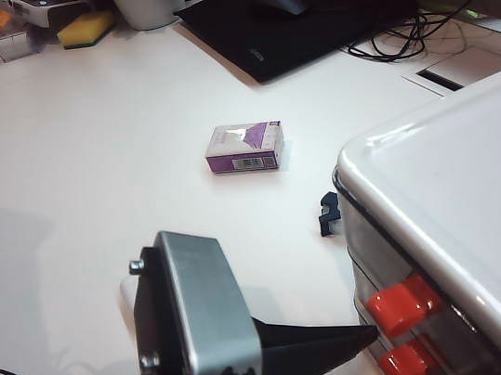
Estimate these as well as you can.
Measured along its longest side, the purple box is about 8.1 centimetres.
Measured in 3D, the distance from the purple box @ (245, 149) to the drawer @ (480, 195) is 30.9 centimetres.
